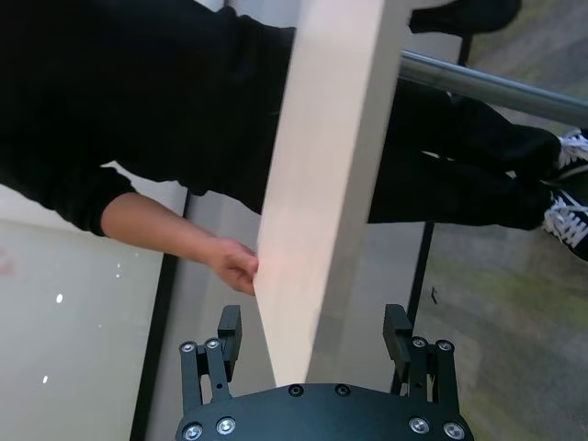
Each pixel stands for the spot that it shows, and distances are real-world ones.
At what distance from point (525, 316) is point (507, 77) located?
919 millimetres

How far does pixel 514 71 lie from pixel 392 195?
3.206 feet

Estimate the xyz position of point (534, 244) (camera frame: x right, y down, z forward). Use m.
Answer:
(0.734, 0.075, 1.076)

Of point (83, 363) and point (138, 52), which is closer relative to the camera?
point (138, 52)

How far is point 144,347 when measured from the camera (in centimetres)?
145.4

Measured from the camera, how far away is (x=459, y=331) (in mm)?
1280

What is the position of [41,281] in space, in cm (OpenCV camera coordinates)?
(-93.0, 23.0, 133.1)

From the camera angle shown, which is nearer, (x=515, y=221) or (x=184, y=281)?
(x=515, y=221)

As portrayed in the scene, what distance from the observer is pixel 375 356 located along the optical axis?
1758 millimetres

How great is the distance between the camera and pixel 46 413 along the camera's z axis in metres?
1.390

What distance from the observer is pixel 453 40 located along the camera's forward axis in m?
1.679

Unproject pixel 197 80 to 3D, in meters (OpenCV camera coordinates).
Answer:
(-0.163, -0.241, 0.620)

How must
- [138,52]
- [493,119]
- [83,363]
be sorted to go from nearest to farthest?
[138,52] < [493,119] < [83,363]

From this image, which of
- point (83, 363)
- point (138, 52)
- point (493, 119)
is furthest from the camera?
point (83, 363)

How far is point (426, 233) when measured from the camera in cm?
163.4

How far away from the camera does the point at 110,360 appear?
1.428 m

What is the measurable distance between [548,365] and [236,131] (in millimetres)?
990

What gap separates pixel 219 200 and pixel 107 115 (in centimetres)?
88.4

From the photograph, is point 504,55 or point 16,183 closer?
point 16,183

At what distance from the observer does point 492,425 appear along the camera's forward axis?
1.066m

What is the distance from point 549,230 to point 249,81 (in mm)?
866

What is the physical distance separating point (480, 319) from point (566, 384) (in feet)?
1.066

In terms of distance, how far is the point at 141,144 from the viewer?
66.8cm
